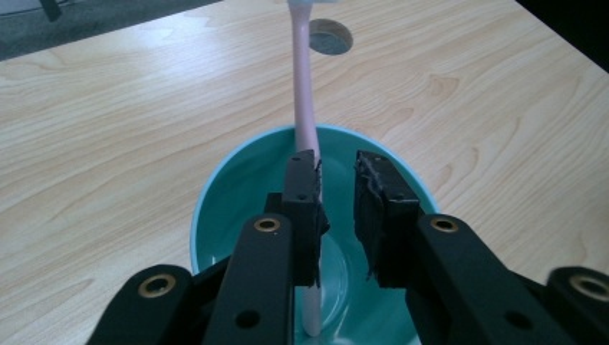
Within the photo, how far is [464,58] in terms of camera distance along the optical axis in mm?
324

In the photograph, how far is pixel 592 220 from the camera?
251 mm

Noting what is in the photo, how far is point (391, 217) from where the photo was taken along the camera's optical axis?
76 millimetres

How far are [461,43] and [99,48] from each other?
0.351 meters

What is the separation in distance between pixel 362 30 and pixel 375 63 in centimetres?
4.6

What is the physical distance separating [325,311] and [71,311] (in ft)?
0.462

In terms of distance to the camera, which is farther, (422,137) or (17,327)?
(422,137)

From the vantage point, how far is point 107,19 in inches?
45.04

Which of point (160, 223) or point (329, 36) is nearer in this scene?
point (160, 223)

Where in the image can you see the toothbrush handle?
(305,92)

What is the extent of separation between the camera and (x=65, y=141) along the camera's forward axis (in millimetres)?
214

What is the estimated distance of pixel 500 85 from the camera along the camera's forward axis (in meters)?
0.312

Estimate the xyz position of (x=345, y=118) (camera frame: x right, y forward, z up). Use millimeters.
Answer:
(36, 261, 45)

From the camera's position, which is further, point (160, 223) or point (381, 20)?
point (381, 20)

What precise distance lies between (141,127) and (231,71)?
0.088 meters

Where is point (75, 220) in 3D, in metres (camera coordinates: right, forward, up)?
(-0.141, 0.191, -0.030)

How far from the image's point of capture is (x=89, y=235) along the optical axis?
0.618 feet

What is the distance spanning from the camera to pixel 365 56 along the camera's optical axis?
0.988 feet
